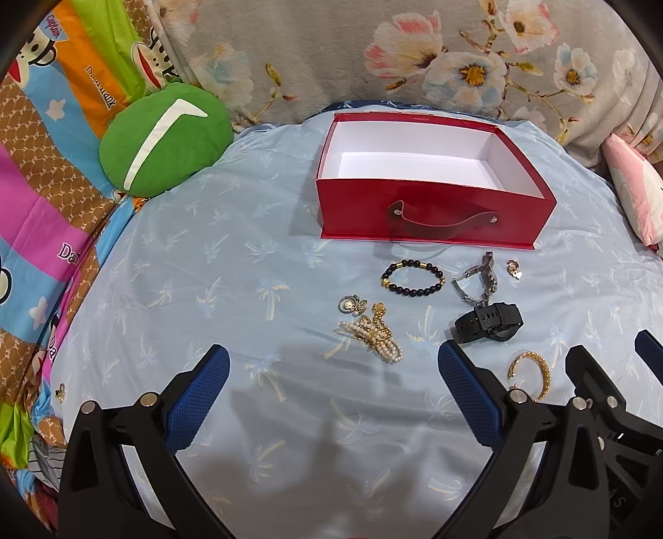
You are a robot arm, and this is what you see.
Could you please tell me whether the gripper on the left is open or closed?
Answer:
It is open.
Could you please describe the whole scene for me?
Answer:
An open red box with a white interior sits on a light blue patterned sheet, with jewellery and a black watch laid out in front of it. Around the edges are a green cushion, a colourful cartoon-print cloth and a beige fabric with large flowers. Black gripper fingers with blue pads reach in from the bottom of the view.
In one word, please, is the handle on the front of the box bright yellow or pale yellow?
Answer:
Brown
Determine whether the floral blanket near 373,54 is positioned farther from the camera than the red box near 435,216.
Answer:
yes
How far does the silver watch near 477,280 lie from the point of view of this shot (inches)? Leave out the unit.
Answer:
11.0
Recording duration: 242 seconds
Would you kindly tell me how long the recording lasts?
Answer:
242 seconds
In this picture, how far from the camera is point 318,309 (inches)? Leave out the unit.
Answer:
10.9
